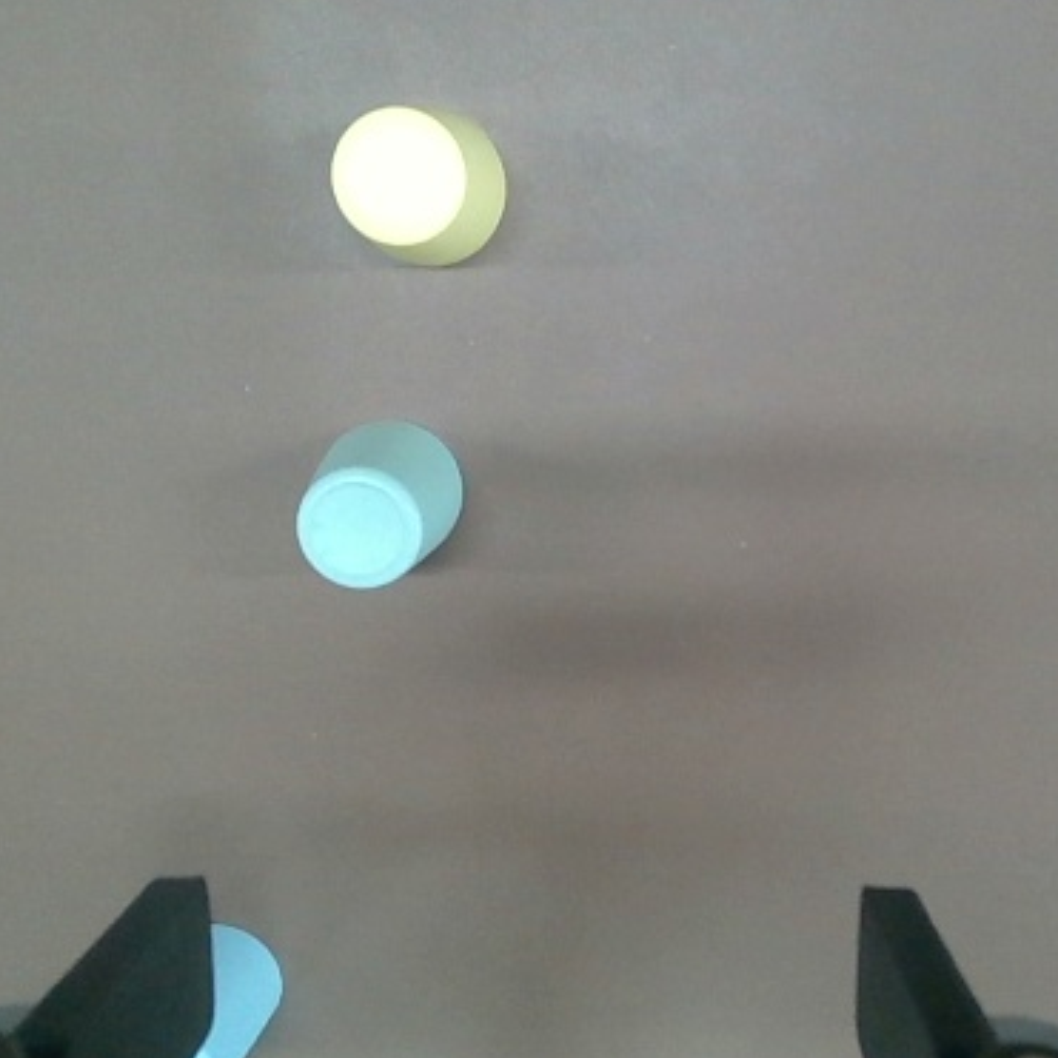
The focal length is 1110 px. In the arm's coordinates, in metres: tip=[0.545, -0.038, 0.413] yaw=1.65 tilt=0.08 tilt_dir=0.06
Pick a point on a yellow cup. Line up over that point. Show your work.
Yellow cup: pixel (414, 181)
Spot straight below the gripper: (589, 468)
Gap right in the picture ~ -0.069 m
Gap up in the picture ~ 0.136 m
Picture right, in the arm's axes = (cos(yaw), sin(yaw)) = (cos(1.65), sin(1.65)) = (-0.079, 0.997)
Picture up, in the arm's axes = (-sin(yaw), cos(yaw)) = (-0.997, -0.079)
Move = gap right * picture right + gap up * picture up = -0.069 * (-0.079, 0.997) + 0.136 * (-0.997, -0.079) = (-0.130, -0.080) m
Target = tip + move = (0.545, -0.038) + (-0.130, -0.080) = (0.415, -0.118) m
Length of the move = sqrt((-0.130)**2 + (-0.080)**2) = 0.153 m
Lined up to begin with (within 0.02 m)? 0.153 >= 0.02, so no
